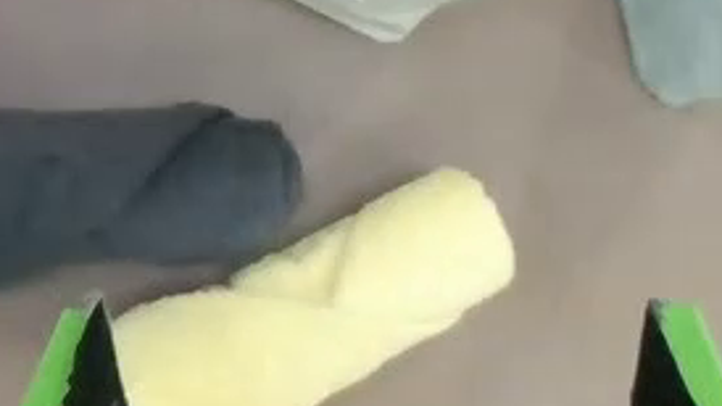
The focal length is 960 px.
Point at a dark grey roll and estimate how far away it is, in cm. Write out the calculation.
Pixel: (93, 196)
Edge pixels: (82, 112), (104, 263)
Apparent size = √((104 - 82)² + (263 - 112)²) = 153 px
Real size ≈ 7.6 cm
Distance = focal length × real size / apparent size = 960 × 7.6 / 153 = 47.7 cm
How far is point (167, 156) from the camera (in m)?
0.46
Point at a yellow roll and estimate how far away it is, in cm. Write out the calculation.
Pixel: (304, 325)
Edge pixels: (276, 251), (341, 392)
Apparent size = √((341 - 276)² + (392 - 251)²) = 155 px
Real size ≈ 8.0 cm
Distance = focal length × real size / apparent size = 960 × 8.0 / 155 = 49.5 cm
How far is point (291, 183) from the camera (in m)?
0.49
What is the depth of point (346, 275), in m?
0.47
